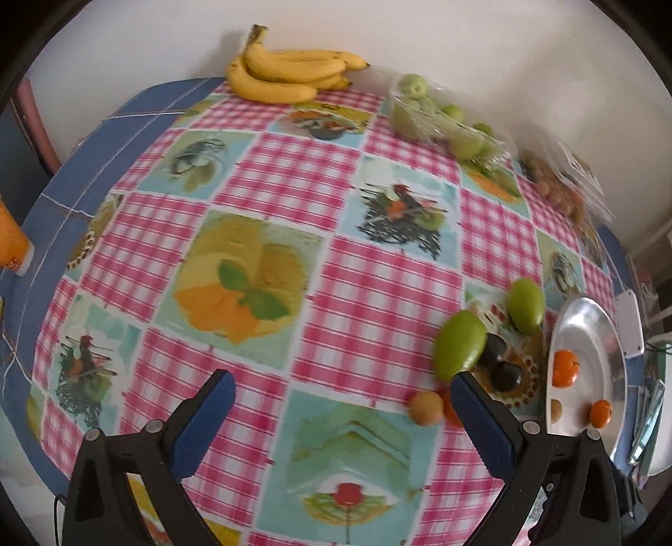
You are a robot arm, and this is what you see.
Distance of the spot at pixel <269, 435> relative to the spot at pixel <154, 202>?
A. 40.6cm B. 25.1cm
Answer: B
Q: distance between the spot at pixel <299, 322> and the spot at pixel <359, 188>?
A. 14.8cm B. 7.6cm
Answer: A
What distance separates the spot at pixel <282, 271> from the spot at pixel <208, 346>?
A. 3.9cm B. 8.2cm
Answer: B
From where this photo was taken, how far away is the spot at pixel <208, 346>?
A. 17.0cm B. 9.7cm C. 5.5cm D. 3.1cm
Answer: A
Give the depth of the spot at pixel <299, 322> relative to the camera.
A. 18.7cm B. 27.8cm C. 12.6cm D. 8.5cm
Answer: A
